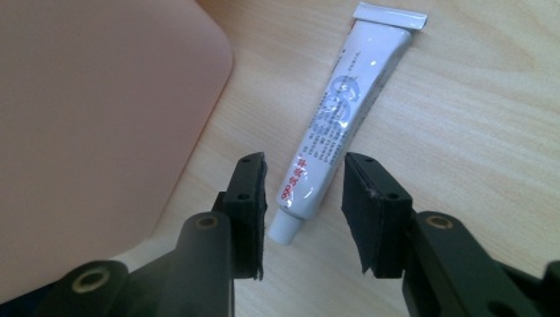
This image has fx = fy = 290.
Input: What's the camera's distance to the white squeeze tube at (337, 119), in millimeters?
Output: About 137 millimeters.
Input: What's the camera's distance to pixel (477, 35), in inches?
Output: It's about 5.3 inches away.
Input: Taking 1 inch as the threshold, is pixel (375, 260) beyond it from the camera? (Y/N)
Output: Y
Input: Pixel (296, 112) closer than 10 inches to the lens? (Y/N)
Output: Y
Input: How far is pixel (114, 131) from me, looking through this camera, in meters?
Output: Looks like 0.113 meters.
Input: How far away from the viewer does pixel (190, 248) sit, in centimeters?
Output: About 6.0 centimeters.
